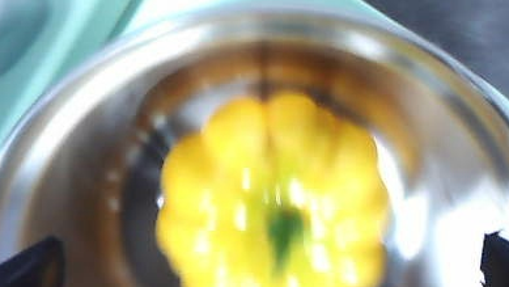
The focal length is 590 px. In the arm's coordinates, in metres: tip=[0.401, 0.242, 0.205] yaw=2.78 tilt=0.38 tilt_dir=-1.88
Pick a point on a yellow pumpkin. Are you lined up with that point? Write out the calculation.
Yellow pumpkin: pixel (272, 216)
Spot straight below the gripper: (278, 211)
Error right in the image ~ -0.002 m
Error up in the image ~ -0.002 m
Image right, in the arm's axes = (cos(yaw), sin(yaw)) = (cos(2.78), sin(2.78)) = (-0.935, 0.354)
Image up, in the arm's axes = (-sin(yaw), cos(yaw)) = (-0.354, -0.935)
Move = error right * image right + error up * image up = -0.002 * (-0.935, 0.354) + (-0.002) * (-0.354, -0.935) = (0.003, 0.001) m
Goal = tip + move = (0.401, 0.242) + (0.003, 0.001) = (0.404, 0.243) m
Length of the move = sqrt(0.003**2 + 0.001**2) = 0.003 m
Lined up (within 0.02 m)? 0.003 < 0.02, so yes
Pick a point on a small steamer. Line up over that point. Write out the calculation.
Small steamer: pixel (38, 180)
Spot straight below the gripper: (278, 211)
Error right in the image ~ -0.063 m
Error up in the image ~ 0.011 m
Image right, in the arm's axes = (cos(yaw), sin(yaw)) = (cos(2.78), sin(2.78)) = (-0.935, 0.354)
Image up, in the arm's axes = (-sin(yaw), cos(yaw)) = (-0.354, -0.935)
Move = error right * image right + error up * image up = -0.063 * (-0.935, 0.354) + 0.011 * (-0.354, -0.935) = (0.055, -0.033) m
Goal = tip + move = (0.401, 0.242) + (0.055, -0.033) = (0.456, 0.209) m
Length of the move = sqrt(0.055**2 + (-0.033)**2) = 0.064 m
Lined up before moving (within 0.02 m)? 0.064 >= 0.02, so no
